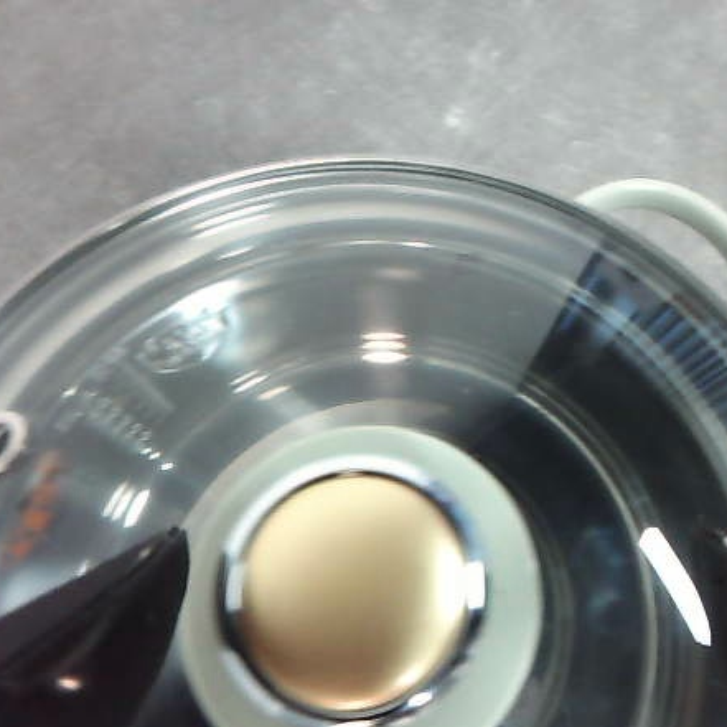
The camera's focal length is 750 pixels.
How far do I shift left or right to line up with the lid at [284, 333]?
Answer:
Left: 4.7 centimeters.
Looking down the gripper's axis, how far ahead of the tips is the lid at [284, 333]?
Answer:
10.2 centimeters.
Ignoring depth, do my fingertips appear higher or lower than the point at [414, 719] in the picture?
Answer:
Higher.
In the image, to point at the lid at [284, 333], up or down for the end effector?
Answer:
Up.
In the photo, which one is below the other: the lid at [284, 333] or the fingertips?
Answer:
The fingertips.
